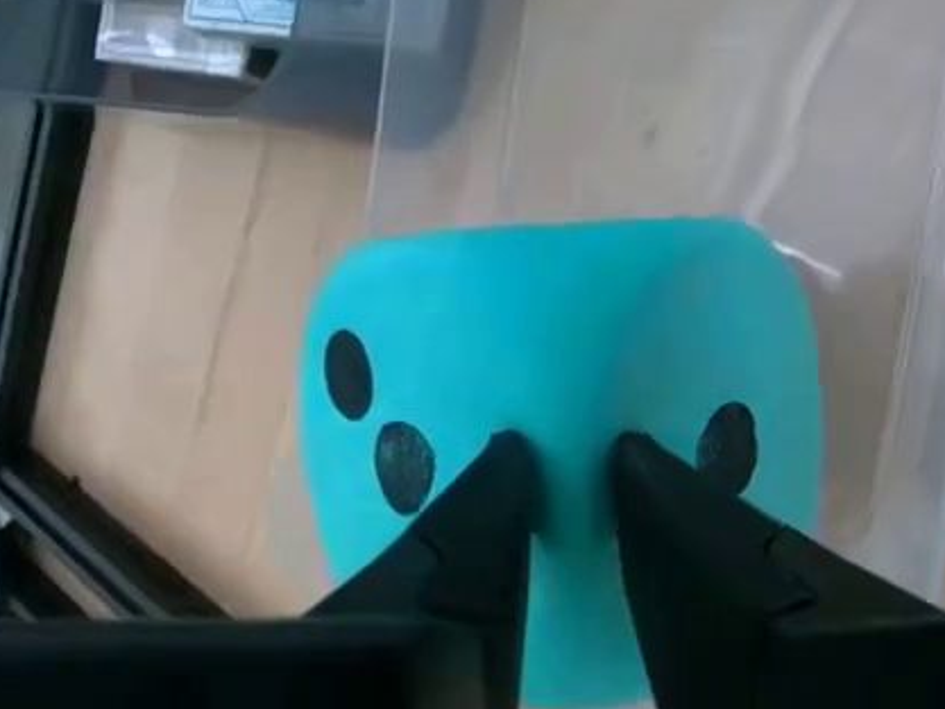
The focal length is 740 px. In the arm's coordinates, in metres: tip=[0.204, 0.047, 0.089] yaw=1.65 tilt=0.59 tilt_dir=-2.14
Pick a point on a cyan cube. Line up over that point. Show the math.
Cyan cube: at (558, 413)
Where the gripper would land: (565, 456)
Error right in the image ≈ 0.005 m
Error up in the image ≈ 0.008 m
Image right, in the arm's axes = (cos(yaw), sin(yaw)) = (cos(1.65), sin(1.65)) = (-0.079, 0.997)
Image up, in the arm's axes = (-sin(yaw), cos(yaw)) = (-0.997, -0.079)
Move = error right * image right + error up * image up = 0.005 * (-0.079, 0.997) + 0.008 * (-0.997, -0.079) = (-0.008, 0.004) m
New position = tip + move = (0.204, 0.047) + (-0.008, 0.004) = (0.196, 0.051) m
Length of the move = sqrt((-0.008)^2 + 0.004^2) = 0.009 m
Lined up before the move (within 0.02 m)? 0.009 < 0.02, so yes
